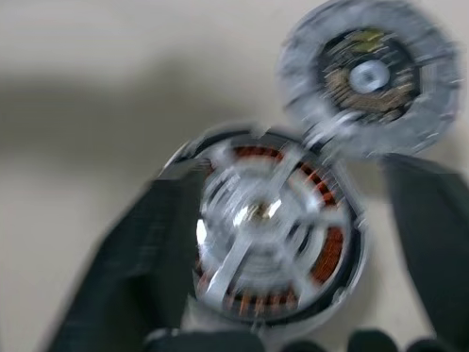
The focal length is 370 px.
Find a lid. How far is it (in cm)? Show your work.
Pixel: (370, 78)
Endpoints: (278, 69), (459, 86)
Span in pixels = √((459 - 278)² + (86 - 69)²) = 182 px
Actual span ≈ 9.2 cm
Depth = focal length × actual span / span in pixels = 370 × 9.2 / 182 = 18.7 cm
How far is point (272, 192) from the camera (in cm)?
16.9
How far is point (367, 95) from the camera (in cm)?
19.0
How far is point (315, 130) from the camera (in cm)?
18.1
